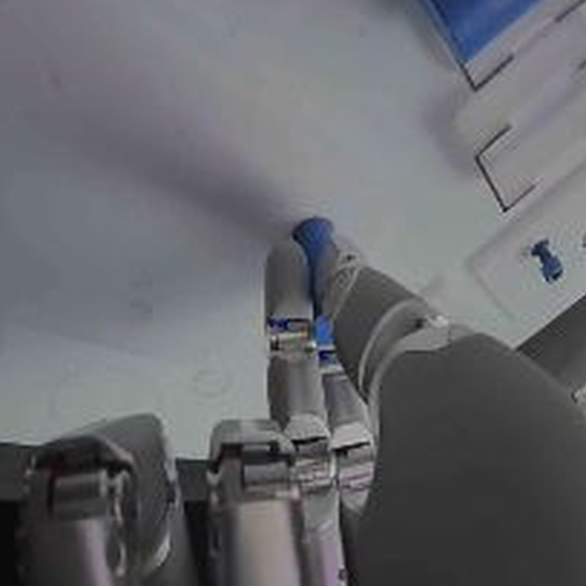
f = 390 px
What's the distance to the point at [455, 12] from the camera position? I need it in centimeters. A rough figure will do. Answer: 8 centimeters.
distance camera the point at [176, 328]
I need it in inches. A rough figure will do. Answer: 7 inches.
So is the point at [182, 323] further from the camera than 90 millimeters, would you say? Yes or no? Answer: Yes.
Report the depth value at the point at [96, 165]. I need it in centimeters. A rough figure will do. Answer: 12 centimeters.
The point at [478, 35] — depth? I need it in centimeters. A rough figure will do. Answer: 9 centimeters.
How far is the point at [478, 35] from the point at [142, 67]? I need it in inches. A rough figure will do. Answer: 4 inches.
